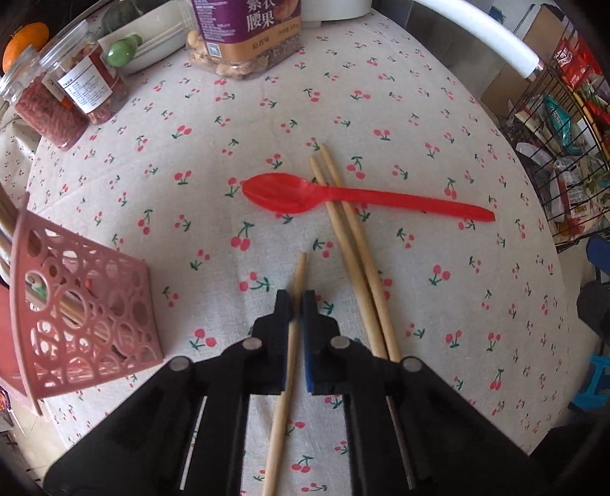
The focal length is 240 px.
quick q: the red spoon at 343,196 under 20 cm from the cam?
Yes
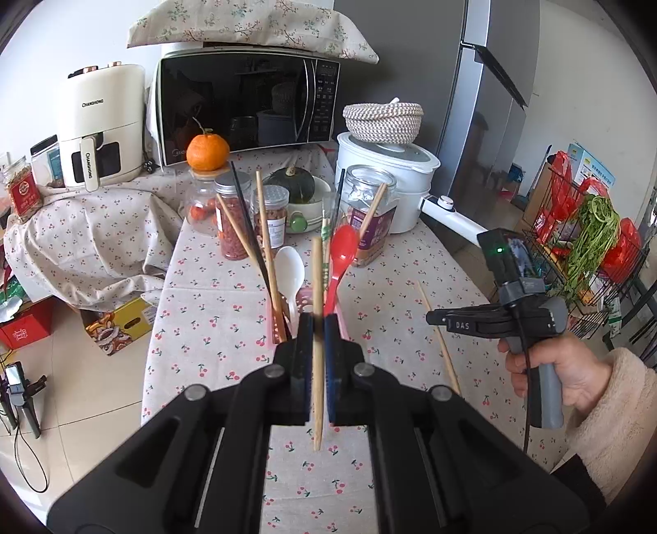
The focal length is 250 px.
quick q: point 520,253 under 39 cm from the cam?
Yes
